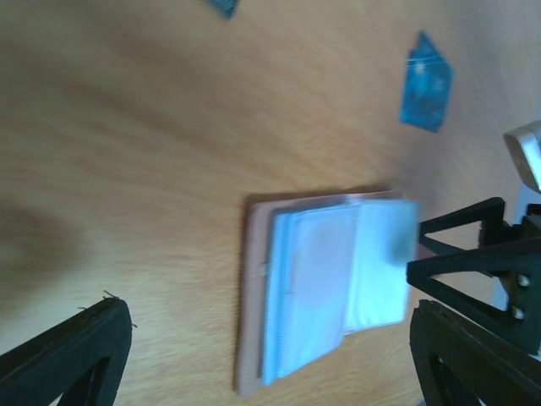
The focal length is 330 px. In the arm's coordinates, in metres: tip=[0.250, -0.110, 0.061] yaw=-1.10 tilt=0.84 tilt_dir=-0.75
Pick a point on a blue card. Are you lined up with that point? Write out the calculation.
Blue card: at (428, 74)
Spot straight below the gripper: (171, 264)
Gap right in the image ~ 0.240 m
Gap up in the image ~ 0.103 m
Image right, in the arm's axes = (cos(yaw), sin(yaw)) = (cos(-1.10), sin(-1.10)) = (0.454, -0.891)
Image up, in the arm's axes = (-sin(yaw), cos(yaw)) = (0.891, 0.454)
Move = gap right * image right + gap up * image up = 0.240 * (0.454, -0.891) + 0.103 * (0.891, 0.454) = (0.201, -0.167) m
Goal = tip + move = (0.250, -0.110) + (0.201, -0.167) = (0.451, -0.277) m
Length of the move = sqrt(0.201**2 + (-0.167)**2) = 0.261 m
Lined up (within 0.02 m)? 0.261 >= 0.02, so no
